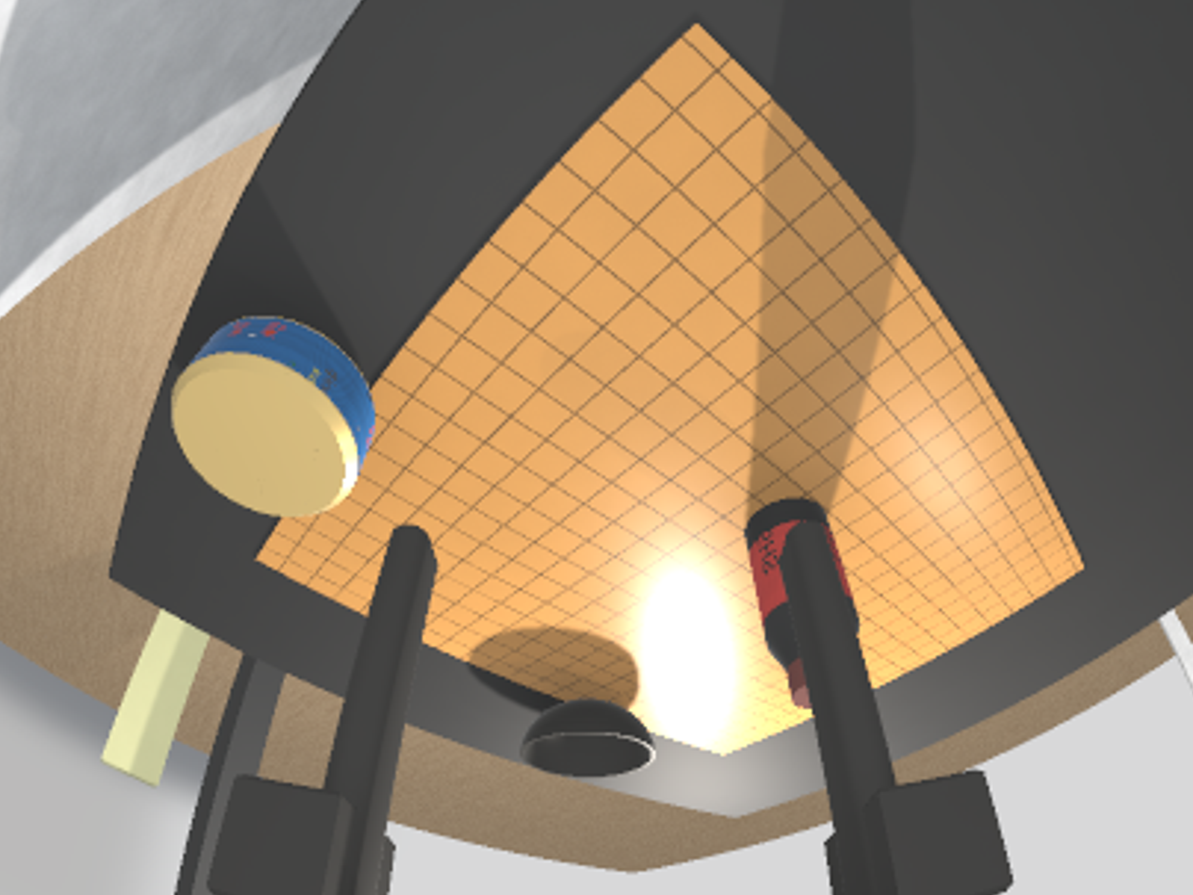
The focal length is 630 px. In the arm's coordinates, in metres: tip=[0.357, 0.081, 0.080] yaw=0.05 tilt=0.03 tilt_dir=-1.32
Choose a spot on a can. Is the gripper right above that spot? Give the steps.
Can: pixel (276, 417)
Where the gripper would land: (603, 291)
Offset right in the image ≈ -0.121 m
Offset up in the image ≈ -0.026 m
Image right, in the arm's axes = (cos(yaw), sin(yaw)) = (cos(0.05), sin(0.05)) = (0.999, 0.050)
Image up, in the arm's axes = (-sin(yaw), cos(yaw)) = (-0.050, 0.999)
Move = offset right × image right + offset up × image up = -0.121 × (0.999, 0.050) + (-0.026) × (-0.050, 0.999) = (-0.120, -0.032) m
Goal = tip + move = (0.357, 0.081) + (-0.120, -0.032) = (0.237, 0.049) m
Distance to move = √((-0.120)² + (-0.032)²) = 0.124 m
Lined up (within 0.02 m)? 0.124 ≥ 0.02, so no
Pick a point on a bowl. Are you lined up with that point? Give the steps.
Bowl: pixel (589, 748)
Where the gripper would land: (603, 291)
Offset right in the image ≈ -0.017 m
Offset up in the image ≈ -0.373 m
Image right, in the arm's axes = (cos(yaw), sin(yaw)) = (cos(0.05), sin(0.05)) = (0.999, 0.050)
Image up, in the arm's axes = (-sin(yaw), cos(yaw)) = (-0.050, 0.999)
Move = offset right × image right + offset up × image up = -0.017 × (0.999, 0.050) + (-0.373) × (-0.050, 0.999) = (0.002, -0.373) m
Goal = tip + move = (0.357, 0.081) + (0.002, -0.373) = (0.359, -0.292) m
Distance to move = √(0.002² + (-0.373)²) = 0.373 m
Lined up (within 0.02 m)? 0.373 ≥ 0.02, so no
